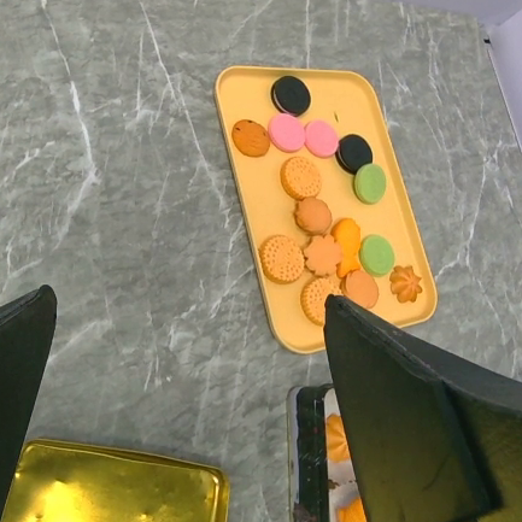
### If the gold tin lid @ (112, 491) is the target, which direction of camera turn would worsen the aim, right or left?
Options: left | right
right

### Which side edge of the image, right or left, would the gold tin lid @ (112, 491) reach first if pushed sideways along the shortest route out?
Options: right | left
left

